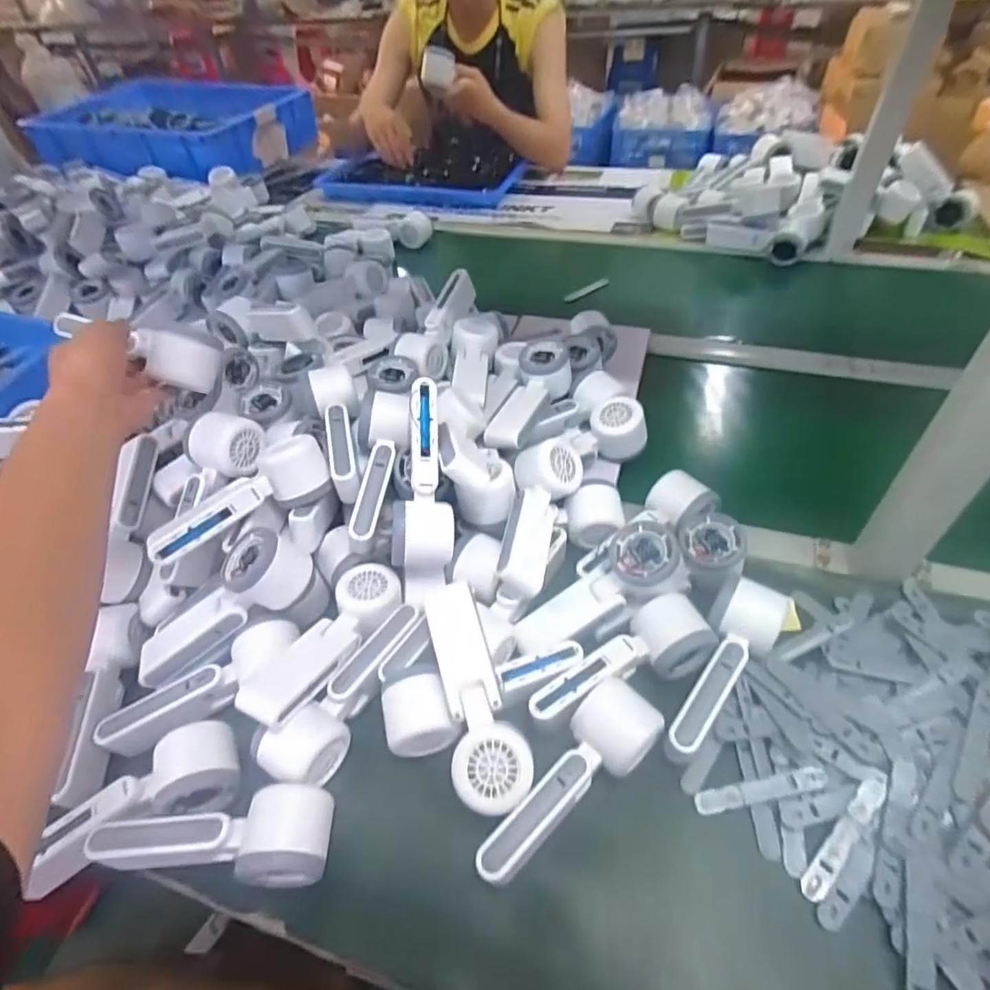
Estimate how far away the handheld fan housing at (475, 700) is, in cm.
42.6
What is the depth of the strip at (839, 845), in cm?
38.5
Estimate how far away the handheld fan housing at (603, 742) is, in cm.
40.5
